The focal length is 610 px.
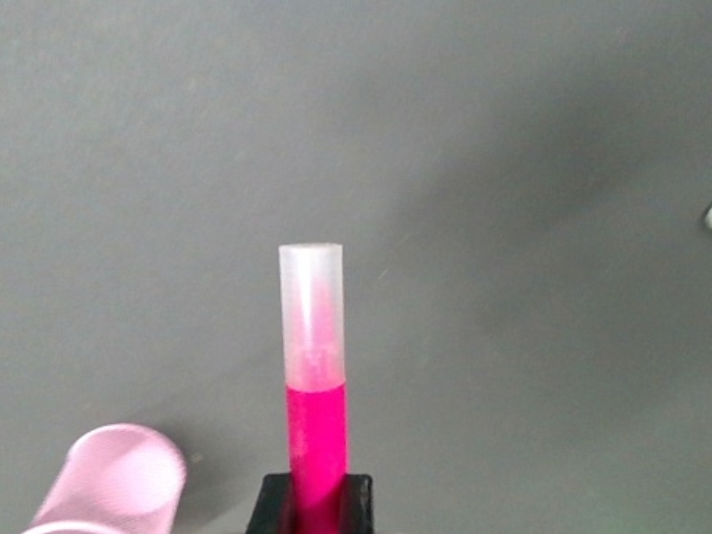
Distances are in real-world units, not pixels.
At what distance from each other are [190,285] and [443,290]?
0.161 meters

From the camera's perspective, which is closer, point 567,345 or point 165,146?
point 165,146

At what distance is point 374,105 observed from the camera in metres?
0.349

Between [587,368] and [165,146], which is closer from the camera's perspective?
[165,146]

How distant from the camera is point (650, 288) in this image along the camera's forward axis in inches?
15.76

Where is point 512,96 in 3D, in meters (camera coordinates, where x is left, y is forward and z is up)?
(-0.089, 0.351, 0.096)

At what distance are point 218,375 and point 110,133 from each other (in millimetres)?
166

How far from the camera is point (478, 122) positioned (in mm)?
355

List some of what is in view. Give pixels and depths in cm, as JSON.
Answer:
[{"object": "pink cup", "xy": [100, 512], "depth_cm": 34.2}, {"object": "pink marker", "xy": [313, 395], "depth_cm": 14.0}]

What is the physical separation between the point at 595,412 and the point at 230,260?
0.281 meters

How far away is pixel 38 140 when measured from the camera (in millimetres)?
345

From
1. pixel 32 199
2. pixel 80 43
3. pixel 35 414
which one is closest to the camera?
pixel 80 43

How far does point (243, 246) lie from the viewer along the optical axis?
1.228 feet

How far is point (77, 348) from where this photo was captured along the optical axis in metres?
0.393

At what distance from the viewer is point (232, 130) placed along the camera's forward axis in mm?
349

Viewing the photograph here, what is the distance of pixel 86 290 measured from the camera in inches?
14.91

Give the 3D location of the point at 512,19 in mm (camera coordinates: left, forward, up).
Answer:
(-85, 336, 133)

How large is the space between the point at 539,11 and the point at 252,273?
0.221 metres
